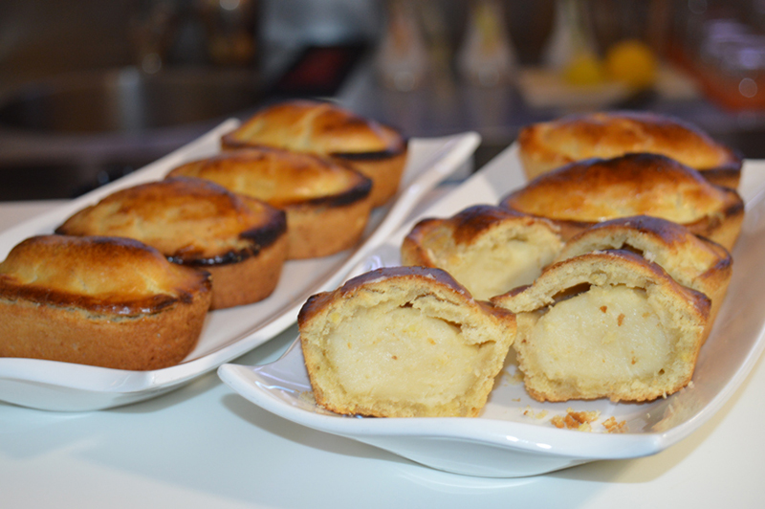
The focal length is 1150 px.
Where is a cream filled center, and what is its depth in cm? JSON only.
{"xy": [402, 355], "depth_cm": 33.1}
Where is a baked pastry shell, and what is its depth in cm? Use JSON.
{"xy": [703, 227], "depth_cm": 39.9}
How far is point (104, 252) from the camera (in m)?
0.37
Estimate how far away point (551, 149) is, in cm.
47.6
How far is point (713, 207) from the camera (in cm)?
40.6
